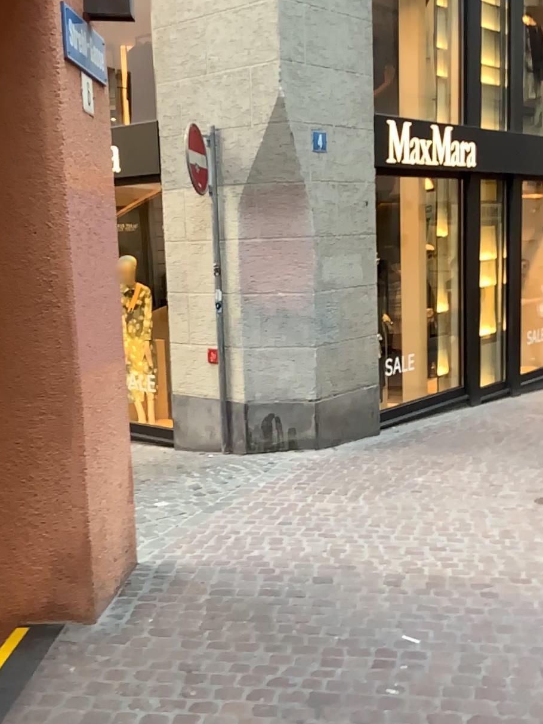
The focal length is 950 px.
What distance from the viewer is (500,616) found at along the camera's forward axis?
392 centimetres

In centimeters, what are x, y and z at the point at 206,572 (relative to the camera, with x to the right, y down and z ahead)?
(-32, 102, 459)

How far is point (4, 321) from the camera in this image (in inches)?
146

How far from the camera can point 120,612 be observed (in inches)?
158

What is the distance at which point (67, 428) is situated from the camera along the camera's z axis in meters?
3.87

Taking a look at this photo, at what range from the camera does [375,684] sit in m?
3.27

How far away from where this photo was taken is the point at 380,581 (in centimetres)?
441

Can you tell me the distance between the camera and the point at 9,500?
3.82 metres

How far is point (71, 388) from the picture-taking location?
12.8 feet

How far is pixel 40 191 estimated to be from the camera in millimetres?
3680

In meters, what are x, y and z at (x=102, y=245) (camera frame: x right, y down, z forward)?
(-0.73, -0.51, 4.13)
